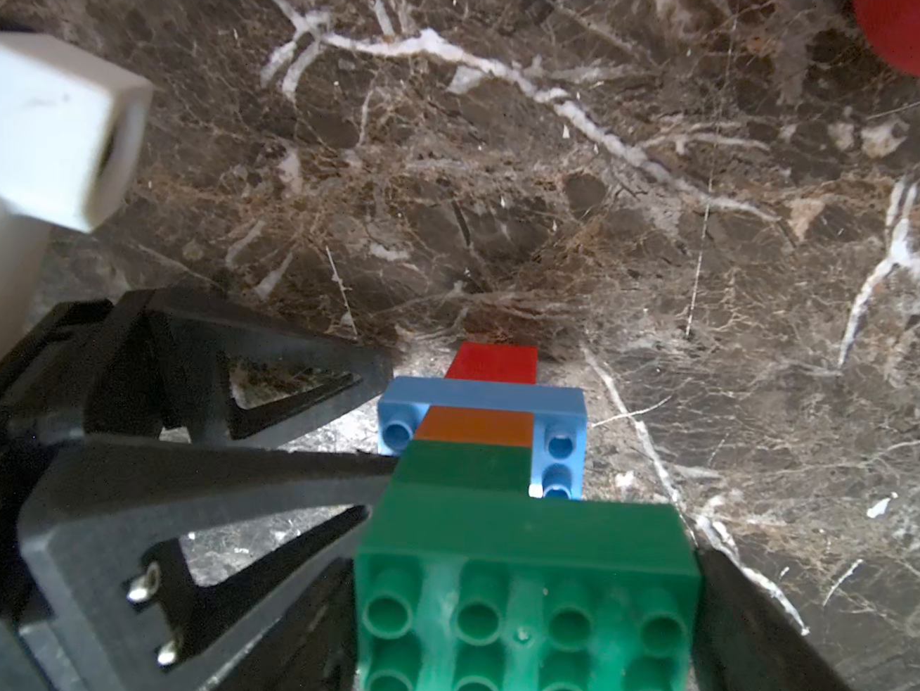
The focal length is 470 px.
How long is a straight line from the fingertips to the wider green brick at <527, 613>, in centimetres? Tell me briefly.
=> Right now, the wider green brick at <527, 613> is 1.0 cm from the gripper tips.
